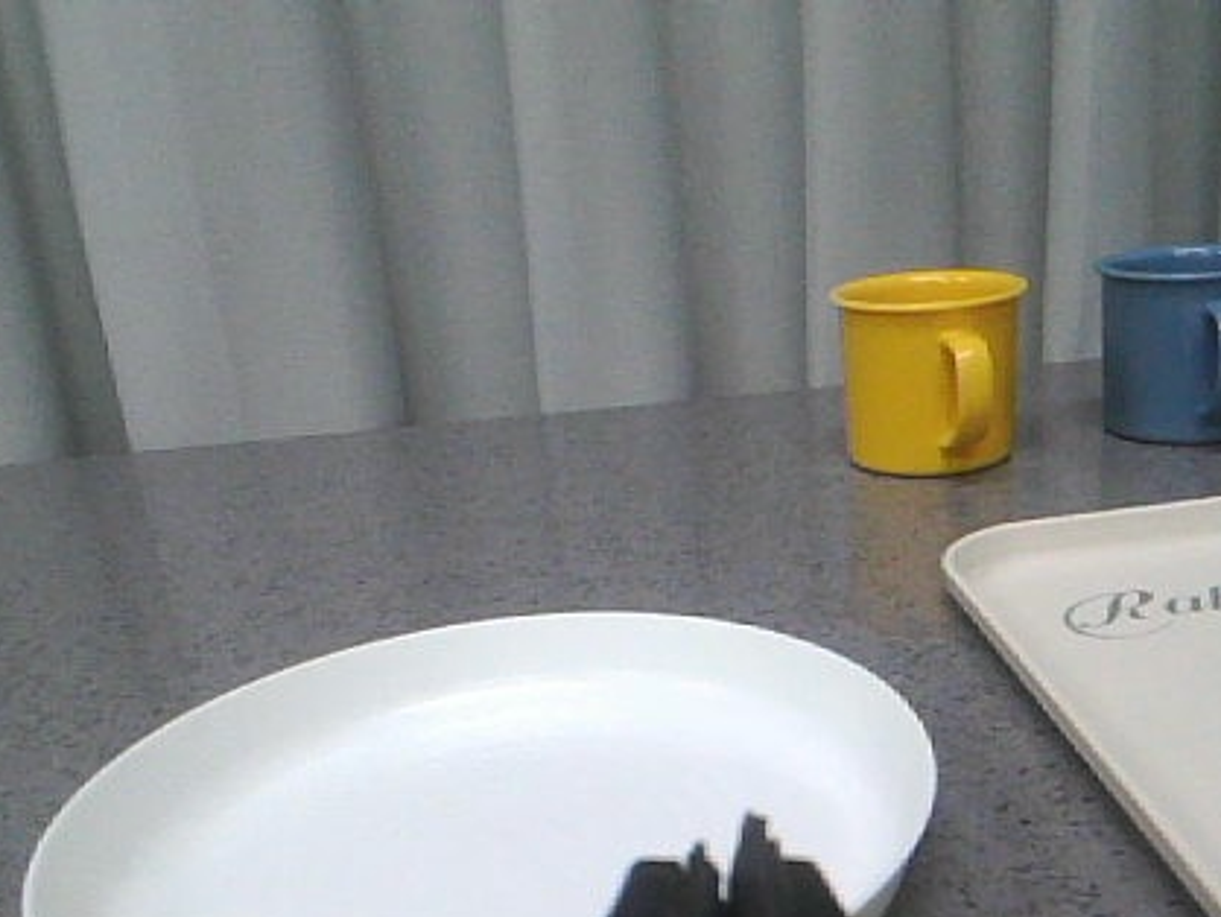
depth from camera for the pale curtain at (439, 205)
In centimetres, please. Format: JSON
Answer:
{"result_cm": 69.3}
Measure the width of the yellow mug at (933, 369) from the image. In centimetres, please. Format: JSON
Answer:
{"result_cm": 6.7}
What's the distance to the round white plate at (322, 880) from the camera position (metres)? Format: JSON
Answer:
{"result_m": 0.313}
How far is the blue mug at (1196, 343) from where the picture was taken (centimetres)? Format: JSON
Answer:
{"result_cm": 55.7}
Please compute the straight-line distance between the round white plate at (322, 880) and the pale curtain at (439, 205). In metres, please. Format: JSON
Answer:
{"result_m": 0.463}
